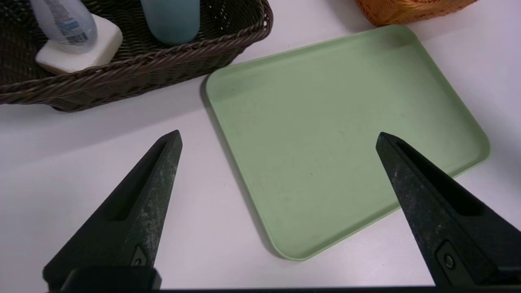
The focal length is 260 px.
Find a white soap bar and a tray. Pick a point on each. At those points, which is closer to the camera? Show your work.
White soap bar: pixel (60, 62), depth: about 29.1 cm
Tray: pixel (306, 102), depth: about 38.0 cm
Depths: 29.1 < 38.0
Answer: white soap bar
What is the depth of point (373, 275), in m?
0.31
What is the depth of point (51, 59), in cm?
29.0
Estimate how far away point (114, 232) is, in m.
0.07
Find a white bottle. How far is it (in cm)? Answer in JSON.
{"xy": [64, 17], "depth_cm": 25.6}
